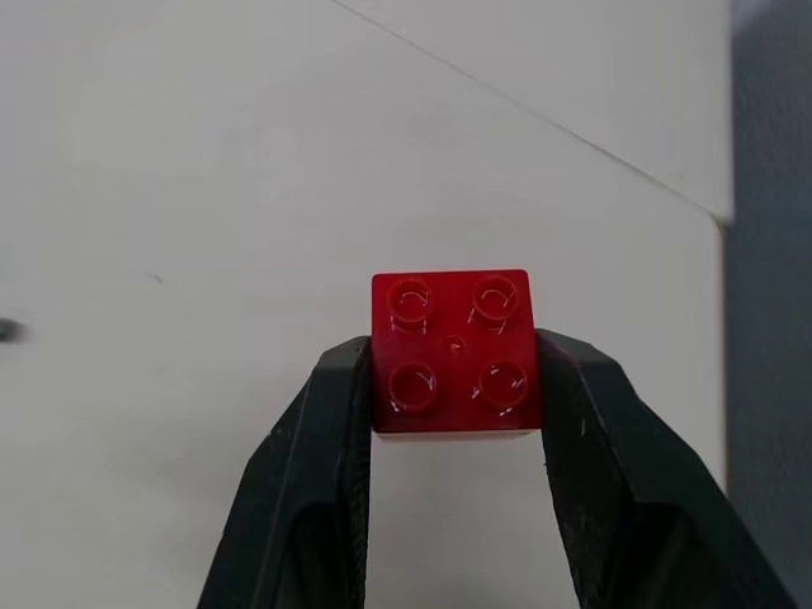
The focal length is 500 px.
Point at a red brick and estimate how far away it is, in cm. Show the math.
Location: (453, 350)
Opposite edges: (372, 354), (537, 350)
Span in the image = √((537 - 372)² + (354 - 350)²) = 165 px
True span ≈ 3.0 cm
Depth = focal length × true span / span in the image = 500 × 3.0 / 165 = 9.1 cm
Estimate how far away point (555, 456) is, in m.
0.083
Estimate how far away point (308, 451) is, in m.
0.065
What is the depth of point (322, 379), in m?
0.077
